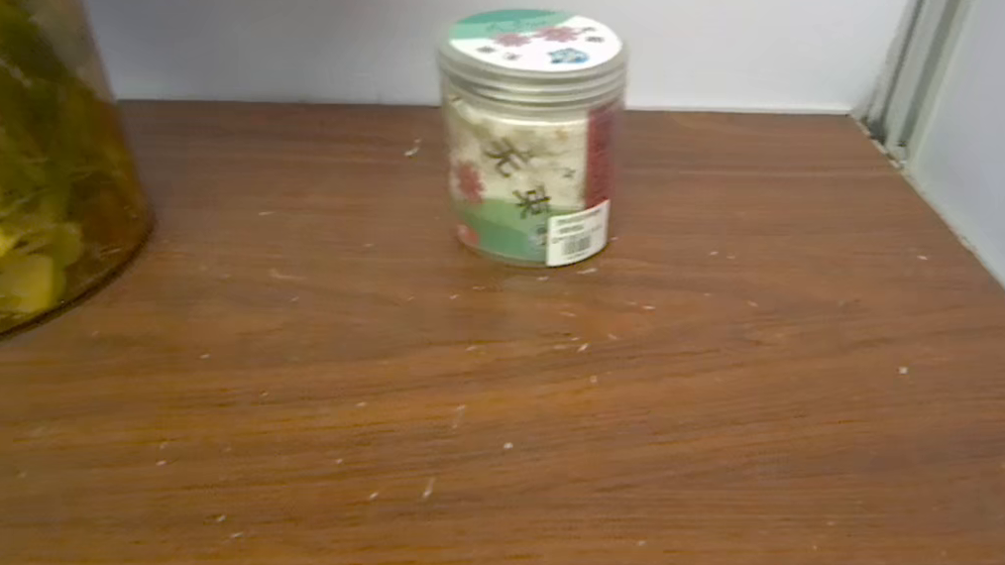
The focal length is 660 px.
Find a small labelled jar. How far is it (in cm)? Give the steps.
Location: (531, 64)
Endpoints: (447, 134), (613, 142)
Size in pixels = √((613 − 447)² + (142 − 134)²) = 166 px
True size ≈ 7.4 cm
Distance = focal length × true size / size in pixels = 660 × 7.4 / 166 = 29.4 cm
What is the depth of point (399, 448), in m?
0.236
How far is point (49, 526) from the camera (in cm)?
20.5
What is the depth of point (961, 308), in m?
0.324
